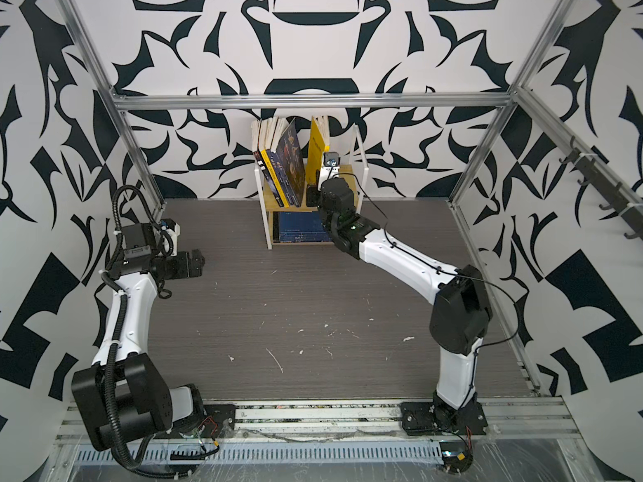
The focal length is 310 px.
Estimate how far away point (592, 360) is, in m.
0.702
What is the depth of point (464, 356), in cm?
53.2
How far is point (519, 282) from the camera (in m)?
0.942
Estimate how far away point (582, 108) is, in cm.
73.6
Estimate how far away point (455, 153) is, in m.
1.138
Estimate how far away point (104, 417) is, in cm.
40.7
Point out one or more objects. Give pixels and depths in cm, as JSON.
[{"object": "white slotted cable duct", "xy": [216, 452], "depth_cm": 71.2}, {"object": "black book leaning on shelf", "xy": [265, 170], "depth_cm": 82.5}]
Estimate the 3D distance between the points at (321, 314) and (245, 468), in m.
0.416
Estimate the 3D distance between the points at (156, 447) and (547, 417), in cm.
94.8
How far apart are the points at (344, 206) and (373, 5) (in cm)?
54.7
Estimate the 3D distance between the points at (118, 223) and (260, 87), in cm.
57.9
